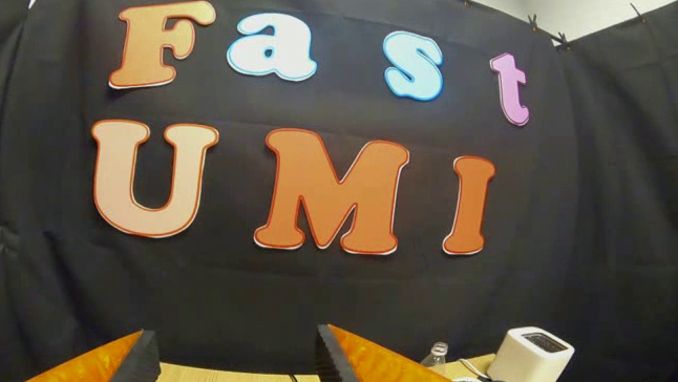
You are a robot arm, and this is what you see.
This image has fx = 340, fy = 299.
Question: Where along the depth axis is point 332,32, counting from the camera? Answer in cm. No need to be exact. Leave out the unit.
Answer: 82

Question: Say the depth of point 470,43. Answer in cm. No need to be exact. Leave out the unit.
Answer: 96

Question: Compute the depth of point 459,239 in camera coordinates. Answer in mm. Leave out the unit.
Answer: 880

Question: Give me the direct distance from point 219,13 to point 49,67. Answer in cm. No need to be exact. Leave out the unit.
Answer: 50

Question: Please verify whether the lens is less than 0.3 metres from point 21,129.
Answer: Nope.

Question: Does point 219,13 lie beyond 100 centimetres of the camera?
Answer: Nope.

